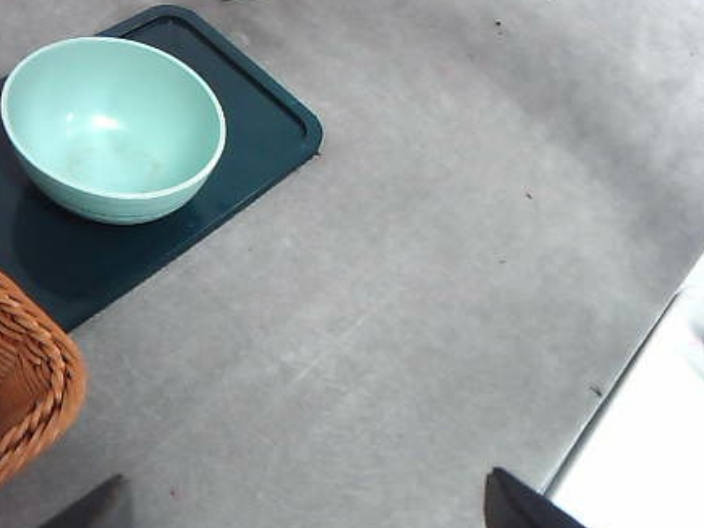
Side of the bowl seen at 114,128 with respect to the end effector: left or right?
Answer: Left.
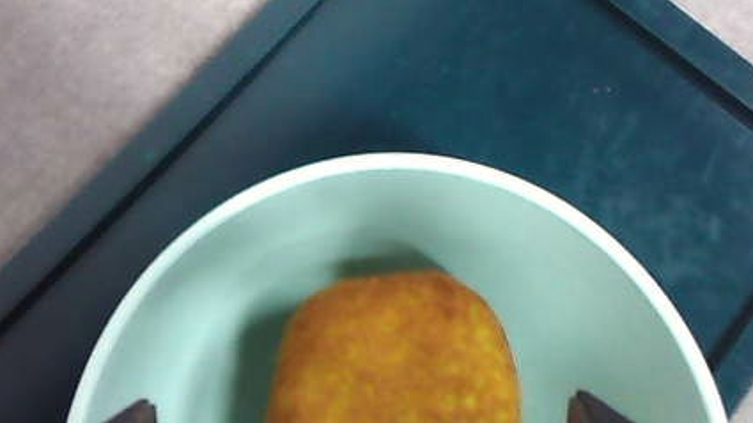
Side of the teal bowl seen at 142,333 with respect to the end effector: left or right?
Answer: Left.
